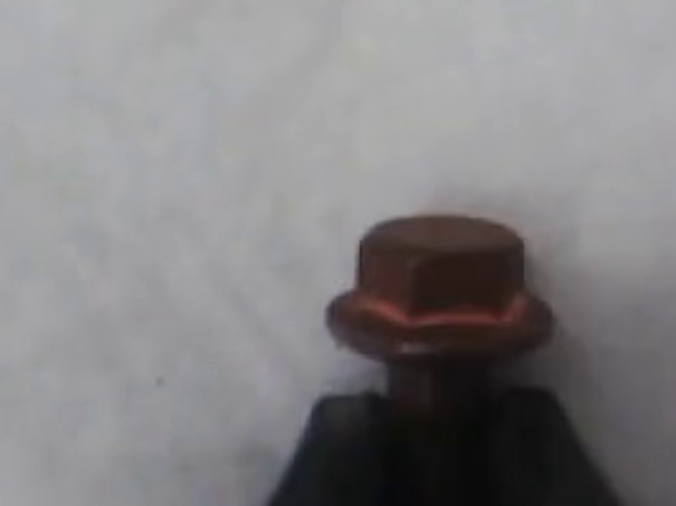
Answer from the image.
So how far away from us is the bolt located at 441,287 in this picture?

10.1 cm

How far is the bolt located at 441,287 to pixel 368,388?

1.7 cm

Give me the range from the camera to pixel 401,314.

10.2 cm

How far does pixel 616,165 sit from pixel 596,239?

0.7 cm

How far off is pixel 368,388 from whoever took this picture?

11.3 cm

